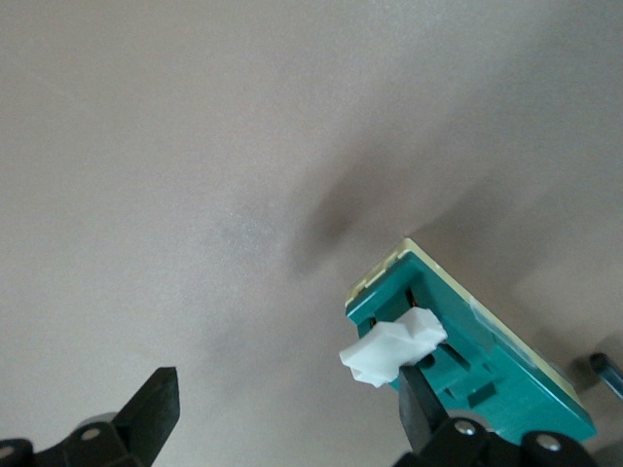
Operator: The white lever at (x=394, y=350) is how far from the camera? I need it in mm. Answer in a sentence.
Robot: The range from the camera to the white lever at (x=394, y=350) is 141 mm.
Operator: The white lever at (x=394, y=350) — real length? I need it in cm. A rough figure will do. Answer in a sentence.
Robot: The length of the white lever at (x=394, y=350) is about 4 cm.
